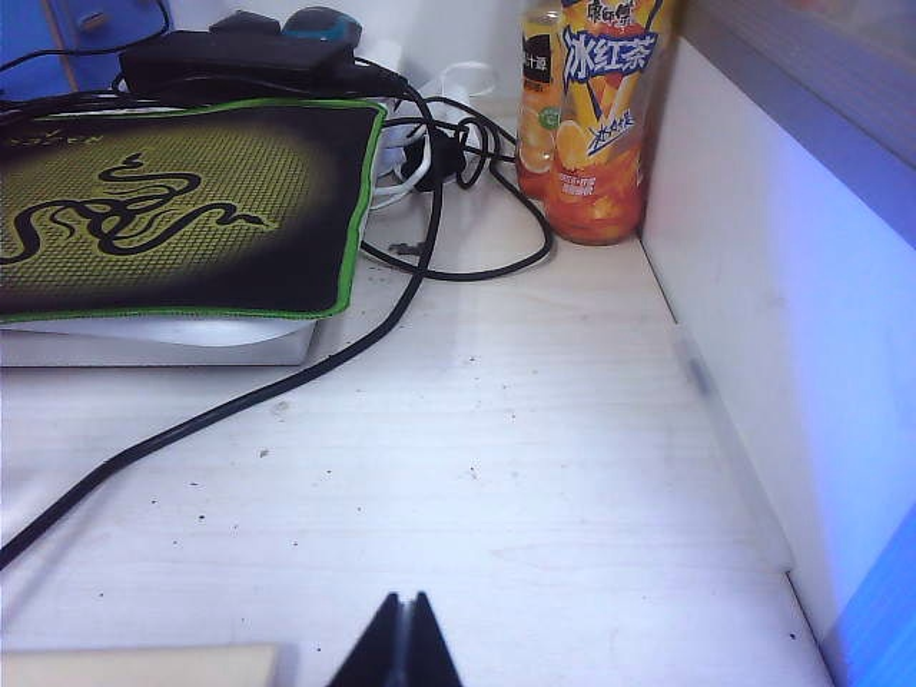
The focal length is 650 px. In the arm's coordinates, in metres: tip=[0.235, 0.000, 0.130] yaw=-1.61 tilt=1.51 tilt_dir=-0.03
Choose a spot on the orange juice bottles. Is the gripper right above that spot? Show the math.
Orange juice bottles: pixel (601, 115)
Going straight down, the gripper lands: below the picture
Offset right in the picture ≈ 0.081 m
Offset up in the picture ≈ 0.340 m
Picture right, in the arm's axes = (cos(yaw), sin(yaw)) = (cos(-1.61), sin(-1.61)) = (-0.039, -0.999)
Picture up, in the arm's axes = (-sin(yaw), cos(yaw)) = (0.999, -0.039)
Move = offset right × picture right + offset up × picture up = 0.081 × (-0.039, -0.999) + 0.340 × (0.999, -0.039) = (0.337, -0.094) m
New position = tip + move = (0.235, 0.000) + (0.337, -0.094) = (0.572, -0.094) m
Length of the move = √(0.337² + (-0.094)²) = 0.350 m
Lined up (within 0.02 m)? 0.350 ≥ 0.02, so no
